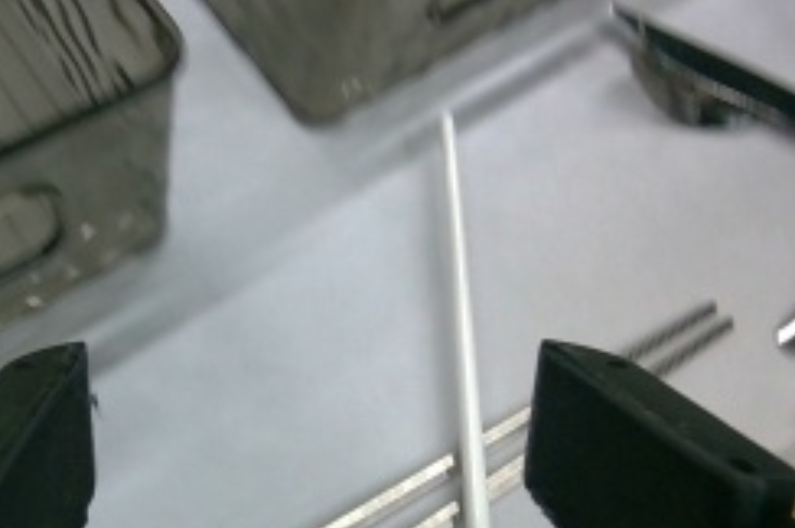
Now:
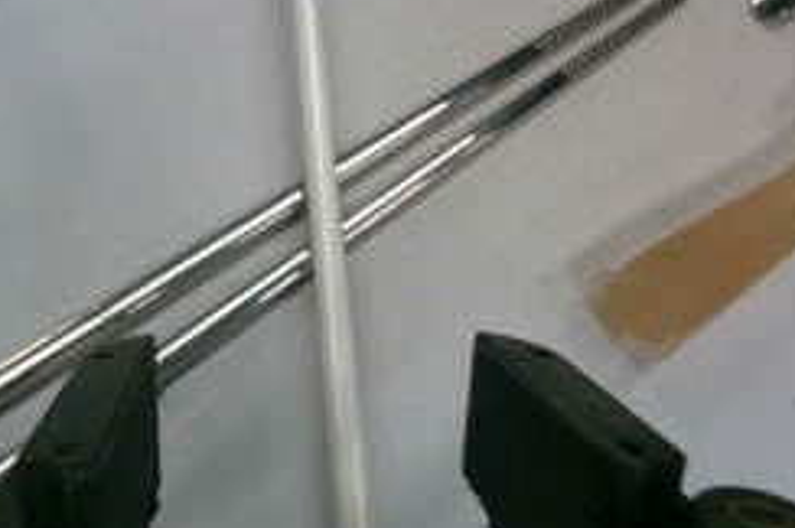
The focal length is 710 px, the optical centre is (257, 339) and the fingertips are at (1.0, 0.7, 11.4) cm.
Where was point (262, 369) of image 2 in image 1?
out of view
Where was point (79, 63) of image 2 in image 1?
[293, 344]
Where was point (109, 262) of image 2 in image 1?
[309, 498]
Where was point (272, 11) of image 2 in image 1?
[433, 314]
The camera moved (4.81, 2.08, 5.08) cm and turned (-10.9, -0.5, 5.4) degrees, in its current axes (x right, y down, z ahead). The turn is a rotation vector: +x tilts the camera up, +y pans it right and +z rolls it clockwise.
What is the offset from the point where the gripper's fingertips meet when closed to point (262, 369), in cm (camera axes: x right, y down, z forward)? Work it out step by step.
Match in image 1: out of view, so can't triangulate
Depth by eye ≈ 14.3 cm
Right of the camera = (x - centre x) × depth / focal length = (262 - 257) × 14.3 / 710 = 0.1 cm
Down from the camera = (y - centre y) × depth / focal length = (369 - 339) × 14.3 / 710 = 0.6 cm
From the fingertips = (right, down, depth) - fingertips = (0.1, 0.6, 14.3) - (1.0, 0.7, 11.4) = (-0.9, -0.1, 2.9) cm
Is that point where the fingertips would close? no
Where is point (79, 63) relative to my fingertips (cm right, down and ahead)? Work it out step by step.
Match in image 1: (293, 344)
Lens distortion: small
With the camera's turn undone = (293, 344) rotated by (10.9, 0.5, -5.4) degrees = (294, 204)
Disparity in x = 294 - 79 = 215 px
Pixels from centre = 294 - 257 = 37 px
Depth = (focal length × move right - pixels from centre × move ahead) / disparity = (710 × 4.81 - 37 × 5.08) / 215 = (3415.1 - 187.96) / 215 = 3227.14 / 215 = 15.0 cm
Right of the camera = (x - centre x) × depth / focal length = (79 - 257) × 15.0 / 710 = -3.8 cm
Down from the camera = (y - centre y) × depth / focal length = (63 - 339) × 15.0 / 710 = -5.8 cm
From the fingertips = (right, down, depth) - fingertips = (-3.8, -5.8, 15.0) - (1.0, 0.7, 11.4) = (-4.8, -6.5, 3.6) cm
Is that point where the fingertips would close? no
